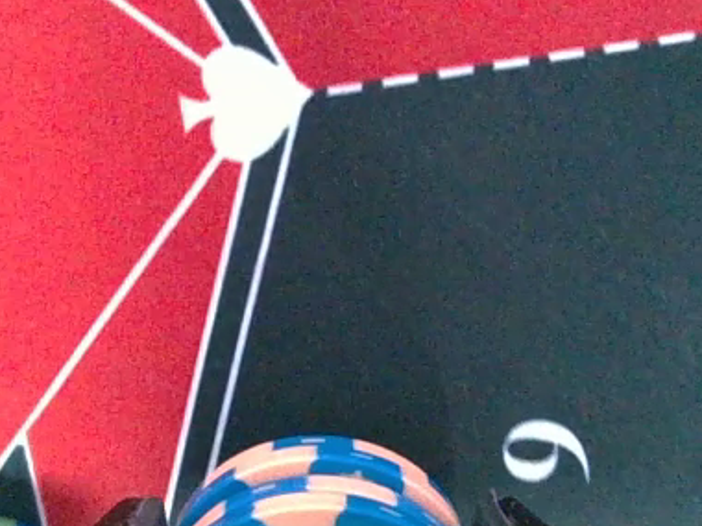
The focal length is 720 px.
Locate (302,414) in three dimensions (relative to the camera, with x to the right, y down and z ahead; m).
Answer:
(-0.007, 0.022, 0.106)

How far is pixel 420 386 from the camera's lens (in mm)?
106

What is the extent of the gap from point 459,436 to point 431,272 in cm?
2.5

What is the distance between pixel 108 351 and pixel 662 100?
86mm

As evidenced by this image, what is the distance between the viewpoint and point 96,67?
0.098 metres

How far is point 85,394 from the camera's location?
10.4 cm

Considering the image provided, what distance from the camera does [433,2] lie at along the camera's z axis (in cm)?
10.0

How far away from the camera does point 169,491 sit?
0.348 ft

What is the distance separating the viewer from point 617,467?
0.110 meters

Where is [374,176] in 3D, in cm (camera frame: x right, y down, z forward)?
(0.3, -1.2, 10.2)

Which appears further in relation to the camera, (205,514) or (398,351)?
(398,351)

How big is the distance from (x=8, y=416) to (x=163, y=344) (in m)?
0.026

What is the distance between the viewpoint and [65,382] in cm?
10.3

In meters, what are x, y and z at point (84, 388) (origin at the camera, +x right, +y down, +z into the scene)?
(-0.039, 0.018, 0.103)

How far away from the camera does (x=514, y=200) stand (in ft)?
0.340

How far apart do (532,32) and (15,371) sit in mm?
88

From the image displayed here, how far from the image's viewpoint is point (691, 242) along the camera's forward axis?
0.106 meters

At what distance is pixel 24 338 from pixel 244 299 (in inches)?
1.29

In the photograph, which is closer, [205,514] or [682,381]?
[205,514]

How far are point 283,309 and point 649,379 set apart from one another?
55 millimetres
